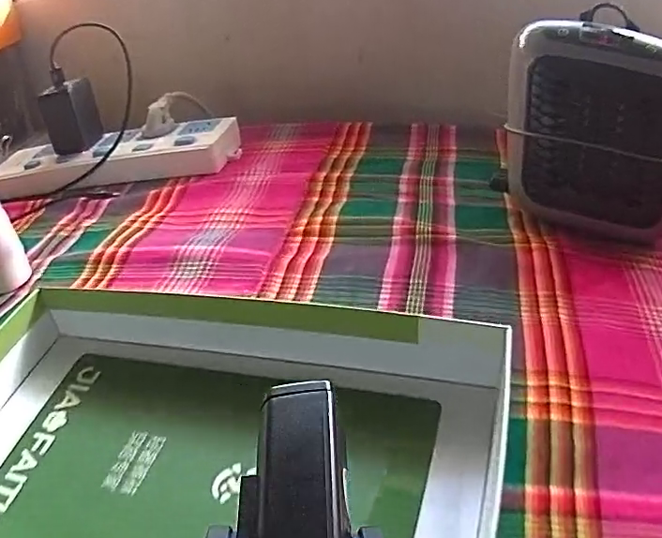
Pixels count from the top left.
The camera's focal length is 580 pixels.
- Check: the point at x=226, y=200 nearer than 300 millimetres to camera?
- No.
- Compare the depth of the point at x=202, y=423 and the black bar at x=298, y=502; which is closer to the camera?
- The black bar at x=298, y=502.
- Find the distance between the point at x=173, y=216 and the camera. I need it in millimeters. Say it as you would aloud.
- Four hundred fourteen millimetres.
- In this picture, how far from the camera is the point at x=134, y=218? I need it in millimeters. Say it as you would aloud.
- Four hundred seventeen millimetres.
- Which of these two is further from the camera: the point at x=89, y=204, the point at x=77, y=481?
- The point at x=89, y=204.
- Where along the depth axis is the point at x=422, y=468, counting from the camera? I need it in millimeters. Say it as you would aloud.
- Two hundred eleven millimetres.
